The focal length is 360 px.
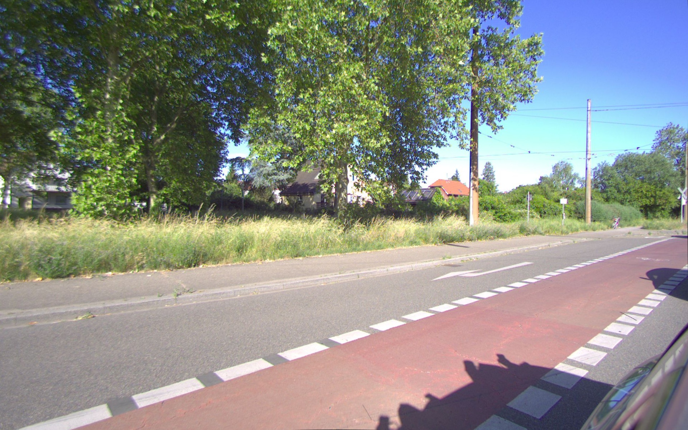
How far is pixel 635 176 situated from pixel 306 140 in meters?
55.4

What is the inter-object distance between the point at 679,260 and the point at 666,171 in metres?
52.3

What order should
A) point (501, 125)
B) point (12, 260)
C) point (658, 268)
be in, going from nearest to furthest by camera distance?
point (12, 260)
point (658, 268)
point (501, 125)

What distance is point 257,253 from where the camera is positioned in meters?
9.49

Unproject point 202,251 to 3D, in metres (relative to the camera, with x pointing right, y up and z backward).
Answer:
(-3.31, -0.94, -8.63)

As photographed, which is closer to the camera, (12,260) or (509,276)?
(12,260)

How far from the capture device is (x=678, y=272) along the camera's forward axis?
29.2 feet

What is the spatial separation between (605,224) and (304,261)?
97.3ft

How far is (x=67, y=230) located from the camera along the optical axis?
8055 mm

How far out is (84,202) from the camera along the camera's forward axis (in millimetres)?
11791

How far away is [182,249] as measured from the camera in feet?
27.8

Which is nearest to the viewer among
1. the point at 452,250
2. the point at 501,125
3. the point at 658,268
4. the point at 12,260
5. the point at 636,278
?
the point at 12,260

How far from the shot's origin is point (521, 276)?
835cm

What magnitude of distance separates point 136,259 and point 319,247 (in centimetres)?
501

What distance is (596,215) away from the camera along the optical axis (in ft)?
108

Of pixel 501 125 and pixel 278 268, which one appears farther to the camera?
pixel 501 125

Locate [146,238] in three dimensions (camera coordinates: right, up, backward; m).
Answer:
(-4.58, -0.63, -8.42)

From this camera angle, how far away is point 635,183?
1928 inches

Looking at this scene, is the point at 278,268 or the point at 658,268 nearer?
the point at 278,268

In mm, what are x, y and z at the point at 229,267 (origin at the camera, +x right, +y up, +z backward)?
(-2570, -1284, -8318)

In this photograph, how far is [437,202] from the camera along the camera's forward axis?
38.4 m

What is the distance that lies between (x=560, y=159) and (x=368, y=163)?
236 feet

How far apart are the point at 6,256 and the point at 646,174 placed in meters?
73.9
